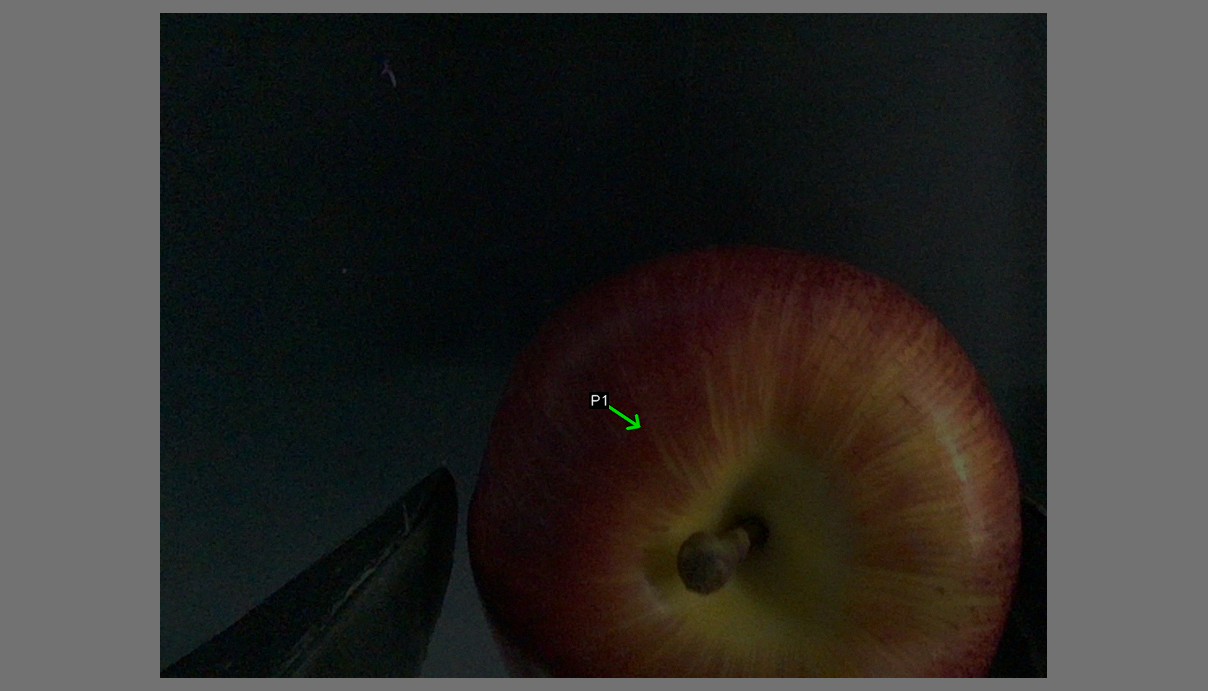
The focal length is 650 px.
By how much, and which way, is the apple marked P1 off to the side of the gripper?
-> Left 1.1 centimetres
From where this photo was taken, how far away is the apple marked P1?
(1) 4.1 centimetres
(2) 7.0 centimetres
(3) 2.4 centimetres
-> 2
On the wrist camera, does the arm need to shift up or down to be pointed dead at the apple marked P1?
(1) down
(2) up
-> 2
